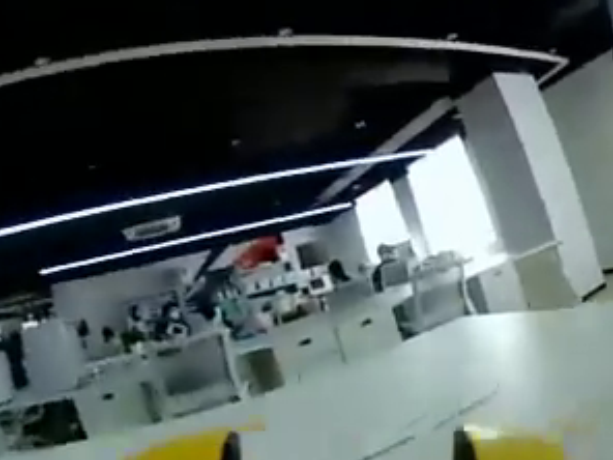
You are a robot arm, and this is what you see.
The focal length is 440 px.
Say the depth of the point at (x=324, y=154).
~539 centimetres
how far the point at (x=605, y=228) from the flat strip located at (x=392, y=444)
~477 centimetres
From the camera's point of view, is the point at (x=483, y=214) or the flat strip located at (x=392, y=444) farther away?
the point at (x=483, y=214)
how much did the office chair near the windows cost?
i can't tell the chair's price from a photo.
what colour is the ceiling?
black
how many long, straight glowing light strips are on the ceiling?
there are two of them.
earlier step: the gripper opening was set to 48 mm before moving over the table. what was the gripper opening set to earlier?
48 mm
